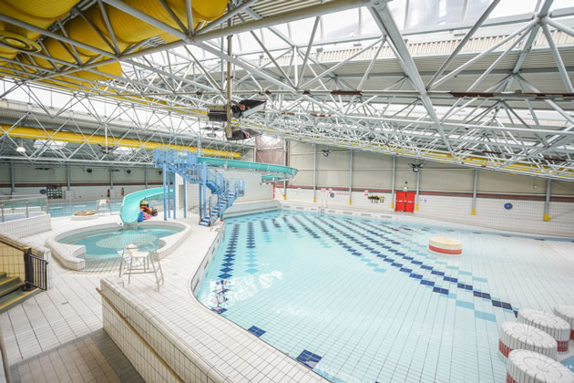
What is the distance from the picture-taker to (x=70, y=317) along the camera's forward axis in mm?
3449

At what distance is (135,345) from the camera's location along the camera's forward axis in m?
2.60

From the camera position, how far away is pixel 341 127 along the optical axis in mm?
9000

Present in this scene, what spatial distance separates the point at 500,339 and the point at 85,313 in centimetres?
643

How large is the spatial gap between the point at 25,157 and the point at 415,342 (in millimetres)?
22500

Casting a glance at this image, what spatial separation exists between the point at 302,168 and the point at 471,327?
17262 millimetres

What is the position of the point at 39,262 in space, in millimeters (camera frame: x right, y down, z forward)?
(-4435, 1266, 4109)

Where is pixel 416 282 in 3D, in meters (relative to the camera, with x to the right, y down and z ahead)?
(3.43, 2.39, 6.05)

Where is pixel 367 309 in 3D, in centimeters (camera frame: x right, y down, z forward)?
(165, 242, 469)

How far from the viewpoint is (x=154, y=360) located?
2.31 metres

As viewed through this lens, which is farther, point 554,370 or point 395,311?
point 395,311

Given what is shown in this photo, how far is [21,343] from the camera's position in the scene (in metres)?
2.88

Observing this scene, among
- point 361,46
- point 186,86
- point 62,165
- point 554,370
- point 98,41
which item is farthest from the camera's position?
point 62,165

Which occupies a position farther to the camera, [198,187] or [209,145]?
[209,145]

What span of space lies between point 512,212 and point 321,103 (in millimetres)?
14603

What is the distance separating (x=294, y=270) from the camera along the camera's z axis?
6.57m

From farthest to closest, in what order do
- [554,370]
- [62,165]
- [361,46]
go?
[62,165] → [361,46] → [554,370]

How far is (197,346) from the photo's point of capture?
253 centimetres

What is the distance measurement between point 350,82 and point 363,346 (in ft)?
19.3

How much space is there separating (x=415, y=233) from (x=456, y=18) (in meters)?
10.6

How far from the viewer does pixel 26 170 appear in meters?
17.9

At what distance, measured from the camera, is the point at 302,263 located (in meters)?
7.09

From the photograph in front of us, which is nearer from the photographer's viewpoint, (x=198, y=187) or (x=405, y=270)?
(x=405, y=270)
